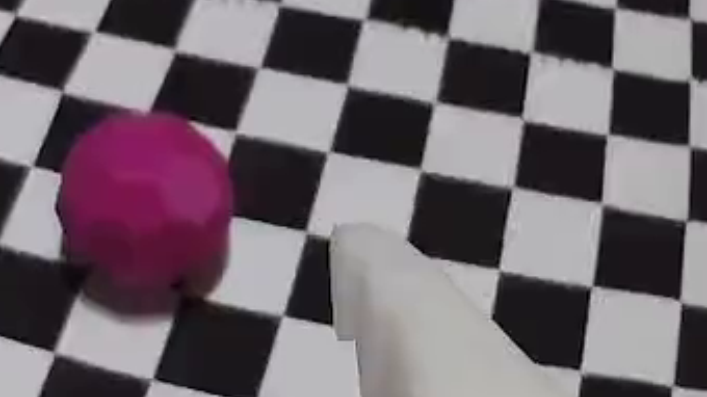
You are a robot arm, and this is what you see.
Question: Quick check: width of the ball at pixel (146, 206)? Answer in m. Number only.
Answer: 0.032

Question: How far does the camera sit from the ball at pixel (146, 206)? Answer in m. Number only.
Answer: 0.202

